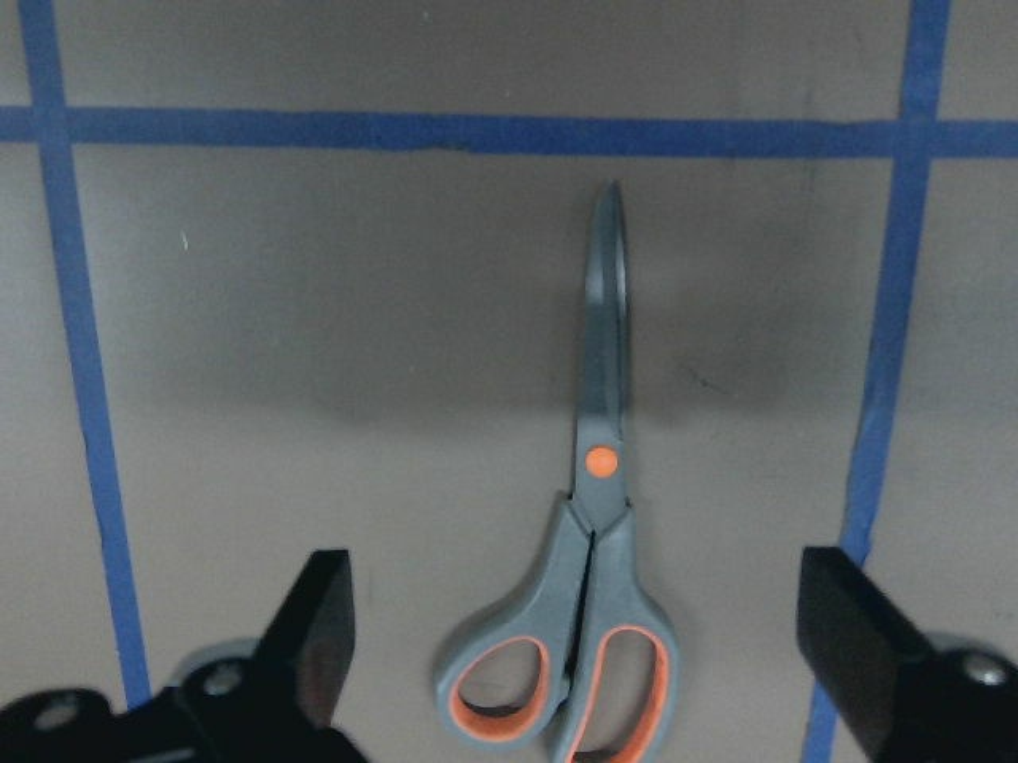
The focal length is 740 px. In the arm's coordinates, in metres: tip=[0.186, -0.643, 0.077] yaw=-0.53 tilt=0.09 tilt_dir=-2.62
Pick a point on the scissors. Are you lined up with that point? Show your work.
Scissors: at (581, 600)
Going straight down, the gripper lands at: (575, 436)
Error right in the picture ≈ 0.002 m
Error up in the picture ≈ -0.057 m
Picture right, in the arm's axes = (cos(yaw), sin(yaw)) = (cos(-0.53), sin(-0.53)) = (0.863, -0.506)
Picture up, in the arm's axes = (-sin(yaw), cos(yaw)) = (0.506, 0.863)
Move = error right × picture right + error up × picture up = 0.002 × (0.863, -0.506) + (-0.057) × (0.506, 0.863) = (-0.027, -0.050) m
Goal = tip + move = (0.186, -0.643) + (-0.027, -0.050) = (0.159, -0.693) m
Length of the move = √((-0.027)² + (-0.050)²) = 0.057 m
Lined up (within 0.02 m)? 0.057 ≥ 0.02, so no
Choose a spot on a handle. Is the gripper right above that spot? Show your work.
Handle: at (538, 615)
Going straight down, the gripper lands at: (575, 436)
Error right in the picture ≈ -0.012 m
Error up in the picture ≈ -0.059 m
Picture right, in the arm's axes = (cos(yaw), sin(yaw)) = (cos(-0.53), sin(-0.53)) = (0.863, -0.506)
Picture up, in the arm's axes = (-sin(yaw), cos(yaw)) = (0.506, 0.863)
Move = error right × picture right + error up × picture up = -0.012 × (0.863, -0.506) + (-0.059) × (0.506, 0.863) = (-0.040, -0.045) m
Goal = tip + move = (0.186, -0.643) + (-0.040, -0.045) = (0.146, -0.688) m
Length of the move = √((-0.040)² + (-0.045)²) = 0.060 m
Lined up (within 0.02 m)? 0.060 ≥ 0.02, so no
